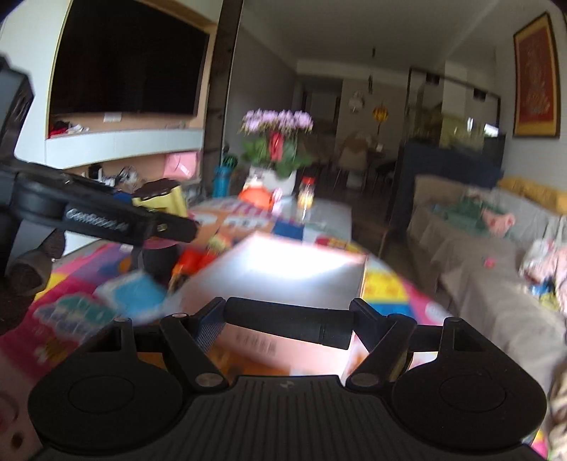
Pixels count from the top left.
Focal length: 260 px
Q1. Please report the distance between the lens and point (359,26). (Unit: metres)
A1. The camera is 2.907m from point (359,26).

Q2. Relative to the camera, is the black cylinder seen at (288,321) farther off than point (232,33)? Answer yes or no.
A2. No.

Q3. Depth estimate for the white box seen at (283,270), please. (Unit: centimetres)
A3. Looks like 44.6cm.

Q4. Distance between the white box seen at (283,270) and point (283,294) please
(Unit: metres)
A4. roughly 0.055m

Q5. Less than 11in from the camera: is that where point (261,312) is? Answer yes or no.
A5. Yes.

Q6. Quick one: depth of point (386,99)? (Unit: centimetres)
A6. Maybe 472.1cm.

